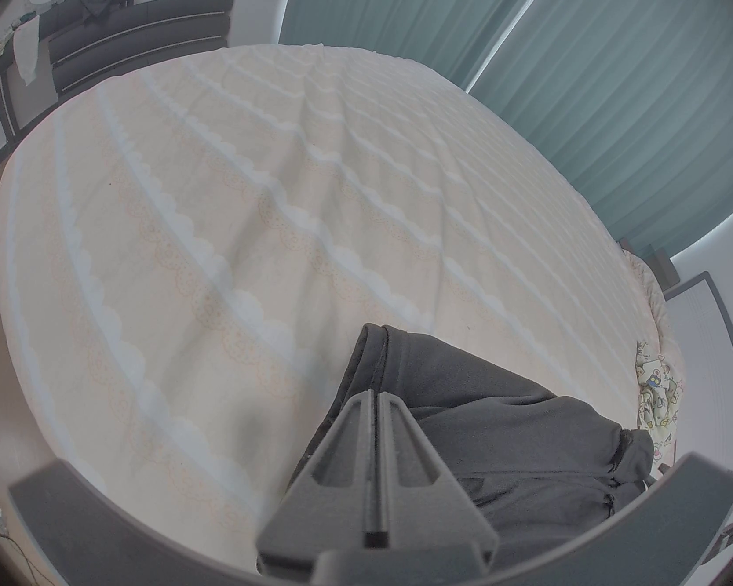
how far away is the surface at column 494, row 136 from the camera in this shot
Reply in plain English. The surface at column 494, row 136 sits 20.5 inches from the camera.
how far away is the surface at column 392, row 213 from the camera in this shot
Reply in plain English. The surface at column 392, row 213 sits 8.3 inches from the camera.
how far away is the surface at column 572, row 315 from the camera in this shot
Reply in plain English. The surface at column 572, row 315 sits 10.6 inches from the camera.
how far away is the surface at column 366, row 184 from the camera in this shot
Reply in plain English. The surface at column 366, row 184 sits 8.5 inches from the camera.
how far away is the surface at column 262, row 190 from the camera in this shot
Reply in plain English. The surface at column 262, row 190 sits 6.7 inches from the camera.
